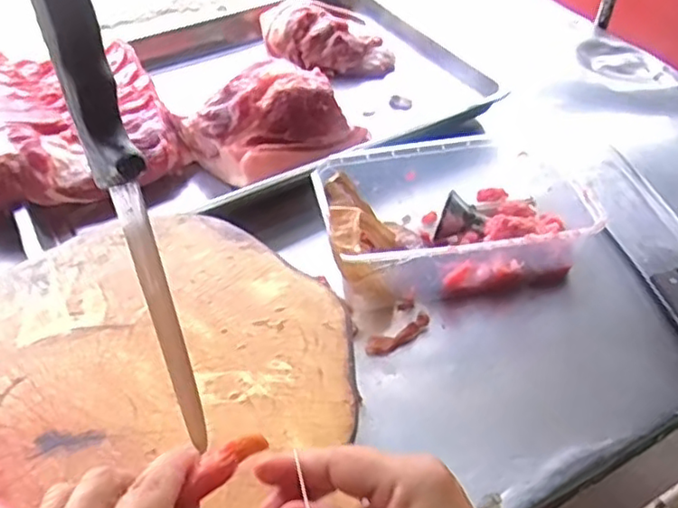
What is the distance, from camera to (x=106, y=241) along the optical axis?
0.551 meters

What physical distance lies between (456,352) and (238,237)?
0.727 feet

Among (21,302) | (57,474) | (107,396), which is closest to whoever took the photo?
(57,474)

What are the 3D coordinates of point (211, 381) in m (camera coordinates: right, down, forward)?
(-0.089, 0.088, 0.448)

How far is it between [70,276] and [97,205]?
0.207 metres

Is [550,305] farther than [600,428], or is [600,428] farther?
[550,305]

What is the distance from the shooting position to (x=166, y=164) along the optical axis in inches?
28.51

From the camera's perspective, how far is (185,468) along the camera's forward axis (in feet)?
0.960

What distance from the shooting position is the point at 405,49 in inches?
36.22

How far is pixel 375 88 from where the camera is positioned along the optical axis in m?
0.882

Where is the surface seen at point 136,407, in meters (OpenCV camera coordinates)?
(-0.136, 0.103, 0.434)

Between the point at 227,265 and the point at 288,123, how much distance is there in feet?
0.783

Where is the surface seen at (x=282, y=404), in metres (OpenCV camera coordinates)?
(-0.038, 0.101, 0.436)

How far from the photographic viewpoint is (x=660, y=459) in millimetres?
1122

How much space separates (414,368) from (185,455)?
0.307 m

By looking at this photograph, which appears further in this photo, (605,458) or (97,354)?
(605,458)

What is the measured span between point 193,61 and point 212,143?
0.243 meters

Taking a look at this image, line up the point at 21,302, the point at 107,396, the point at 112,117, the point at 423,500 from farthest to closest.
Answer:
1. the point at 21,302
2. the point at 107,396
3. the point at 112,117
4. the point at 423,500

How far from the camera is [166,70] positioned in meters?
0.886

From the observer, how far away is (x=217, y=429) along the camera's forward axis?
16.50 inches

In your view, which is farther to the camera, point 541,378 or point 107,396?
point 541,378

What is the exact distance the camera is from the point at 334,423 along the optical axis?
1.395 feet

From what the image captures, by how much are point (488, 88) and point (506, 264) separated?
12.29 inches
